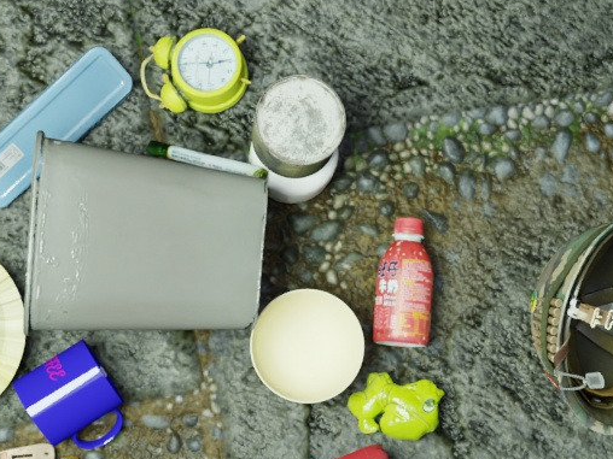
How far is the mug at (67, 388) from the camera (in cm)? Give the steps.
Endpoints: (48, 359), (101, 446)
Real size ≈ 10.6 cm
Size in the image = √((101 - 48)² + (446 - 359)²) = 102 px
Focal length ≈ 1110 px
Depth = focal length · real size / size in the image = 1110 · 10.6 / 102 = 115.4 cm
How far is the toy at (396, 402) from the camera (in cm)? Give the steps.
Endpoints: (347, 401), (439, 417)
Real size ≈ 10.1 cm
Size in the image = √((439 - 347)² + (417 - 401)²) = 93 px
Depth = focal length · real size / size in the image = 1110 · 10.1 / 93 = 120.5 cm
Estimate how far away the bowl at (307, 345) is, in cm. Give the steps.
Endpoints: (307, 288), (307, 404)
Real size ≈ 12.4 cm
Size in the image = 404 - 288 = 116 px
Depth = focal length · real size / size in the image = 1110 · 12.4 / 116 = 118.7 cm
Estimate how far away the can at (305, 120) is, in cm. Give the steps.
Endpoints: (299, 75), (299, 177)
Real size ≈ 10.4 cm
Size in the image = 177 - 75 = 102 px
Depth = focal length · real size / size in the image = 1110 · 10.4 / 102 = 113.2 cm
